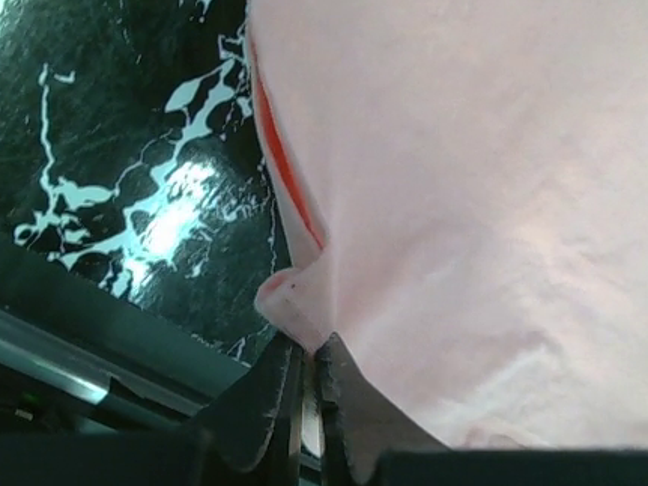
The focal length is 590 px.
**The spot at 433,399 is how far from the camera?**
29.1 cm

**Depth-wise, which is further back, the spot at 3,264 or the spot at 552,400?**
the spot at 552,400

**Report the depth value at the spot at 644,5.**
24.5 cm

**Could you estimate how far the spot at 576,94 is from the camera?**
25.4 cm

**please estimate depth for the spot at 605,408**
34.1 cm

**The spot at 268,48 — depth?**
21.6 cm

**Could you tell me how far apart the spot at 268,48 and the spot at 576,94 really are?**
13.5 cm

